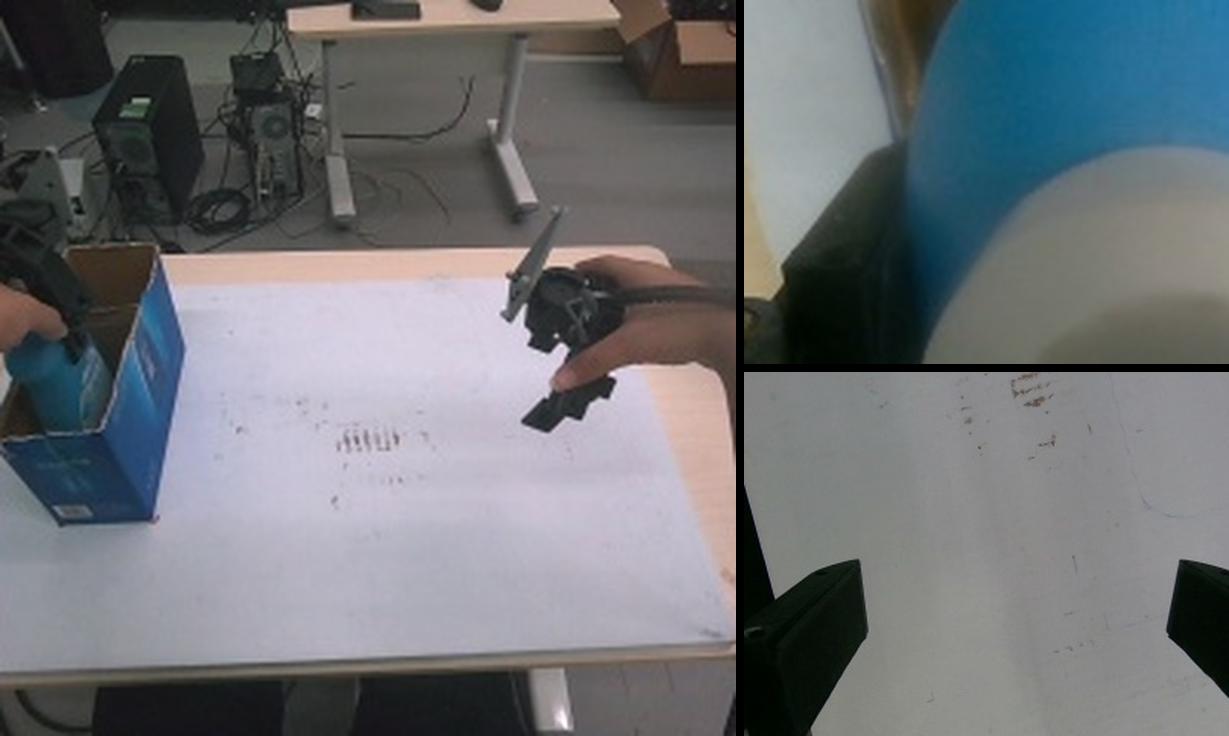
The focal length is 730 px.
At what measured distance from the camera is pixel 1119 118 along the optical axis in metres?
0.073

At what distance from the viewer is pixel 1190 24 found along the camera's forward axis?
0.245 feet

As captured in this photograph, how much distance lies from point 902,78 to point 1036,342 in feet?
0.262

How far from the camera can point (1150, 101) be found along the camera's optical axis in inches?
2.85

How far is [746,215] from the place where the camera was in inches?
14.01

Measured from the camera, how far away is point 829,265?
7.9 cm

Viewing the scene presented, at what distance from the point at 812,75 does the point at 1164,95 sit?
26.3 cm

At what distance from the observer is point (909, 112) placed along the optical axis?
4.82 inches

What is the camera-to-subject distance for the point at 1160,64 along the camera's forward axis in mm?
73

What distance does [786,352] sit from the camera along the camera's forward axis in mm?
75

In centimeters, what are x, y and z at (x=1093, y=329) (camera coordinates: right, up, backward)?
(0.8, -1.1, -5.6)

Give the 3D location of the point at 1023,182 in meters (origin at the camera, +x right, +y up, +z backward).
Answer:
(0.004, 0.000, -0.077)

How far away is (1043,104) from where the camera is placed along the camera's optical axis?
0.251 ft

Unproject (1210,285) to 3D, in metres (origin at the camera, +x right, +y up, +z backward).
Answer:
(0.017, -0.008, -0.054)
